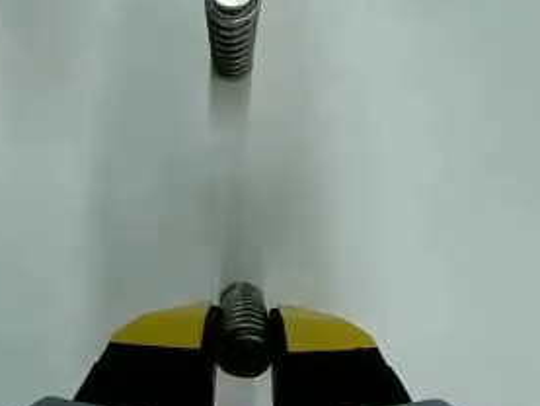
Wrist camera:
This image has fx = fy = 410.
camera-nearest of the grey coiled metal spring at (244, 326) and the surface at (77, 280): the grey coiled metal spring at (244, 326)
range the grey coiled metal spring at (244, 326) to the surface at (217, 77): 0.09 meters
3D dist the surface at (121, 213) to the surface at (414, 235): 0.11 meters
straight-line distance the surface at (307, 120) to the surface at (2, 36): 0.14 meters
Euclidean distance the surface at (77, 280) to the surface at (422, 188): 0.14 meters
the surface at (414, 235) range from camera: 0.16 meters
